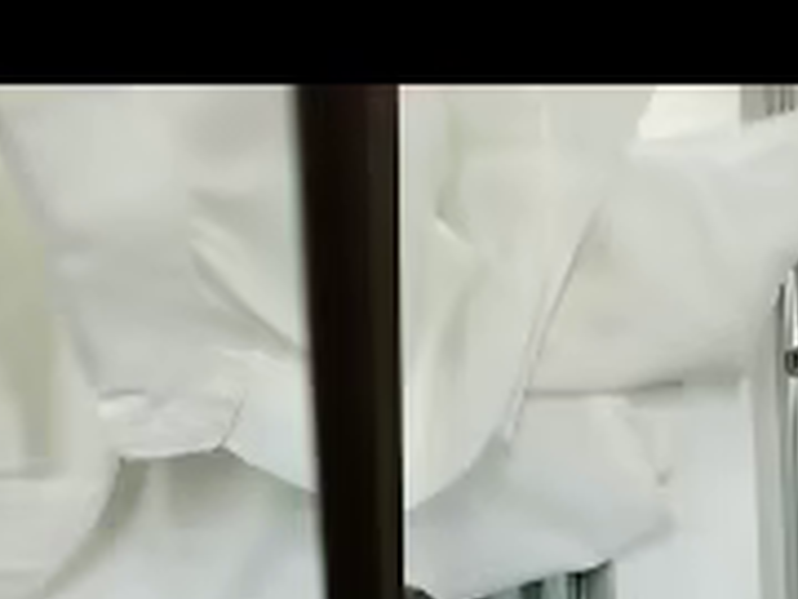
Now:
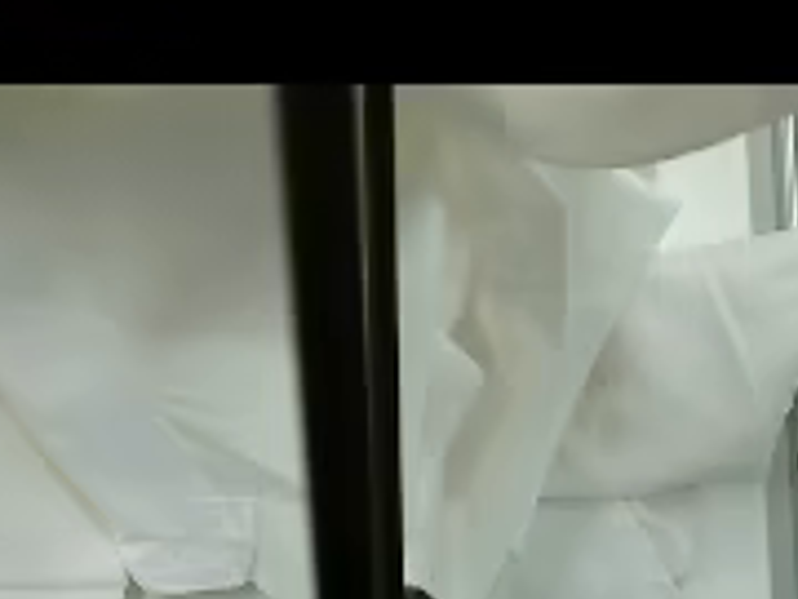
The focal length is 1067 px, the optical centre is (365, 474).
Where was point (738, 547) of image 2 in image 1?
[722, 445]
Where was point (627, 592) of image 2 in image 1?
[610, 485]
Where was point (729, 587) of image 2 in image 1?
[713, 485]
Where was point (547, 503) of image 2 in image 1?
[534, 397]
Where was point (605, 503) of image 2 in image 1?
[589, 395]
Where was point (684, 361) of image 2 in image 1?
[670, 250]
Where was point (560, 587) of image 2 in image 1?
[543, 479]
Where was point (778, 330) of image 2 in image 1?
[765, 220]
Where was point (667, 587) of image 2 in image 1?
[651, 482]
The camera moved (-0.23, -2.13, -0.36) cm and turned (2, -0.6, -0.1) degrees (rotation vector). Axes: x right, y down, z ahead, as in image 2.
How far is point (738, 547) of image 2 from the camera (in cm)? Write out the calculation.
Match in image 1: (722, 445)
Lens distortion: small
Without the rotation = (722, 445) rotated by (-2, 0.6, 0.1) degrees = (734, 483)
Shift in y = 483 - 547 = -64 px
Pixels from centre = 483 - 474 = 9 px
Depth = (focal length * move down - pixels from centre * move ahead) / shift = (1067 * (-2.13) - 9 * (-0.36)) / (-64) = (-2272.71 - (-3.24)) / (-64) = -2269.47 / (-64) = 35.5 cm
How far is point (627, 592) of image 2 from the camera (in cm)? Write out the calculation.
Match in image 1: (610, 485)
Lens distortion: small
Without the rotation = (610, 485) rotated by (-2, 0.6, 0.1) degrees = (622, 523)
Shift in y = 523 - 592 = -69 px
Pixels from centre = 523 - 474 = 49 px
Depth = (focal length * move down - pixels from centre * move ahead) / shift = (1067 * (-2.13) - 49 * (-0.36)) / (-69) = (-2272.71 - (-17.64)) / (-69) = -2255.07 / (-69) = 32.7 cm
